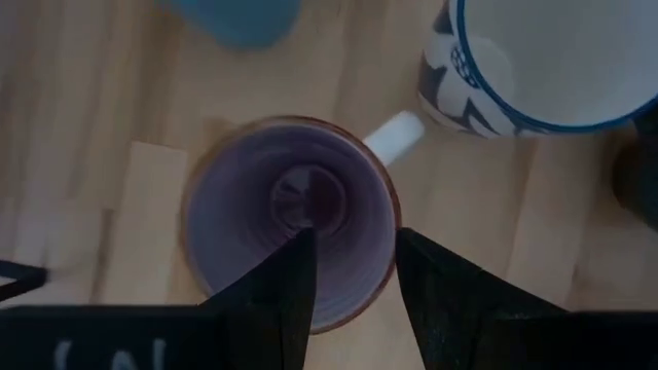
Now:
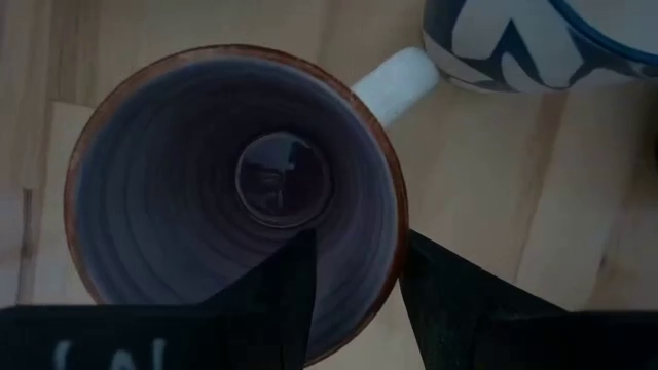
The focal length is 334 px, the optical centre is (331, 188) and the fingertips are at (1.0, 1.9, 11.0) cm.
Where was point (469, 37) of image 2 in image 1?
[447, 103]
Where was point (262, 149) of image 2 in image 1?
[293, 179]
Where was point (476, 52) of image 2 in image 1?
[453, 112]
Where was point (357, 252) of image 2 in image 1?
[366, 258]
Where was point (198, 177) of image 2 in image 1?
[251, 201]
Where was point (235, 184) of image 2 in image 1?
[271, 203]
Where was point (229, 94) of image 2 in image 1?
[281, 144]
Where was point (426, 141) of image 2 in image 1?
[423, 172]
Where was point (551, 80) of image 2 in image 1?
[504, 133]
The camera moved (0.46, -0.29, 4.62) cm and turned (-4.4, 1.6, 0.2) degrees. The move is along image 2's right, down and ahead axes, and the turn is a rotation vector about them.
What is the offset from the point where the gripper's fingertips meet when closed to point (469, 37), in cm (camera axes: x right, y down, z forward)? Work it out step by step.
Same point in image 1: (447, 103)
Lens distortion: small
Without the rotation = (447, 103) rotated by (4.4, -1.6, -0.2) degrees = (439, 76)
Parallax in y = 76 - 37 = 39 px
Pixels from centre = 76 - 188 = -112 px
Depth = (focal length * move down - pixels from centre * move ahead) / parallax = (334 * (-0.29) - (-112) * 4.62) / 39 = (-96.86 - (-517.44)) / 39 = 420.58 / 39 = 10.8 cm
Right of the camera = (x - centre x) * depth / focal length = (469 - 331) * 10.8 / 334 = 4.5 cm
Down from the camera = (y - centre y) * depth / focal length = (37 - 188) * 10.8 / 334 = -4.9 cm
From the fingertips = (right, down, depth) - fingertips = (4.5, -4.9, 10.8) - (1.0, 1.9, 11.0) = (3.5, -6.8, -0.2) cm
Between the fingers? no
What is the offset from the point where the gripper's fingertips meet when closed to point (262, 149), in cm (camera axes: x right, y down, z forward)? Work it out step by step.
Same point in image 1: (293, 179)
Lens distortion: small
Without the rotation = (293, 179) rotated by (4.4, -1.6, -0.2) degrees = (283, 153)
Parallax in x = 283 - 262 = 21 px
Pixels from centre = 283 - 331 = -48 px
Depth = (focal length * move right - pixels from centre * move ahead) / parallax = (334 * 0.46 - (-48) * 4.62) / 21 = (153.64 - (-221.76)) / 21 = 375.4 / 21 = 17.9 cm
Right of the camera = (x - centre x) * depth / focal length = (262 - 331) * 17.9 / 334 = -3.7 cm
Down from the camera = (y - centre y) * depth / focal length = (149 - 188) * 17.9 / 334 = -2.1 cm
From the fingertips = (right, down, depth) - fingertips = (-3.7, -2.1, 17.9) - (1.0, 1.9, 11.0) = (-4.7, -4.0, 6.9) cm
Between the fingers? no
